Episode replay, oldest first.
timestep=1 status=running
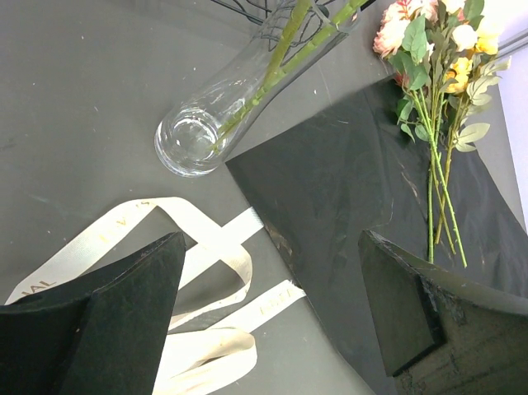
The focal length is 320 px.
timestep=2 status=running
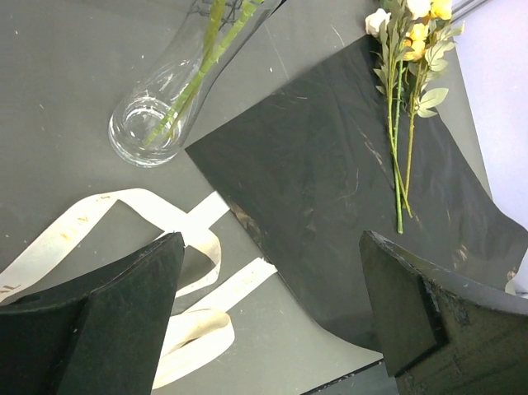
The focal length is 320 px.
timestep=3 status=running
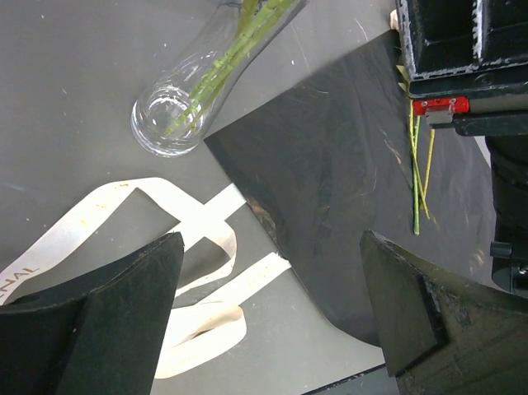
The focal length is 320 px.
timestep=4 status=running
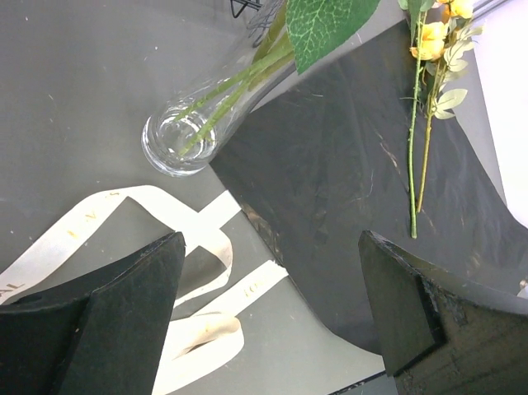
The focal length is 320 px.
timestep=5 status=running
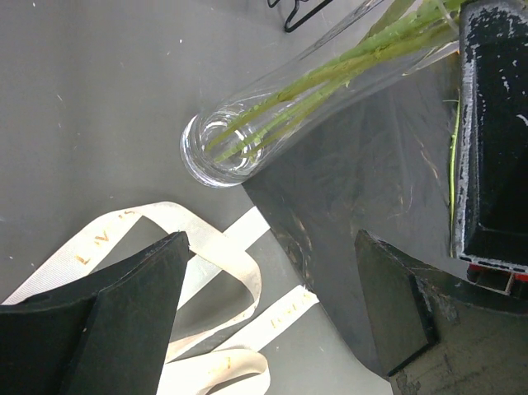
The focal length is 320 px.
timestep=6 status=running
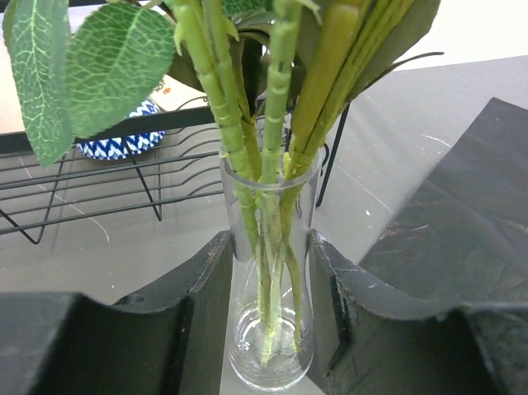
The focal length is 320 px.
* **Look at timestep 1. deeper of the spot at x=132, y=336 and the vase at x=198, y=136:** The vase at x=198, y=136
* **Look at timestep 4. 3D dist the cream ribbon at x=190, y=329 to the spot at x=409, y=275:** 0.24 m
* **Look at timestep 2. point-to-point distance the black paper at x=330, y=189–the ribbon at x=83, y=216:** 0.30 m
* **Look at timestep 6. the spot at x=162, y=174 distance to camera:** 0.40 m
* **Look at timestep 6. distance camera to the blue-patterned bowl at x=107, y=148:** 0.38 m
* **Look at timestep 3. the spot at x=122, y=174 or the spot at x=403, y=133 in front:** The spot at x=122, y=174
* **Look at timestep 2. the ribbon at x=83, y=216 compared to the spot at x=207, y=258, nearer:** The ribbon at x=83, y=216
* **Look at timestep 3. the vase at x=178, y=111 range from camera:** 0.33 m
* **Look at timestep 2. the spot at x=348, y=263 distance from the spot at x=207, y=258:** 0.20 m
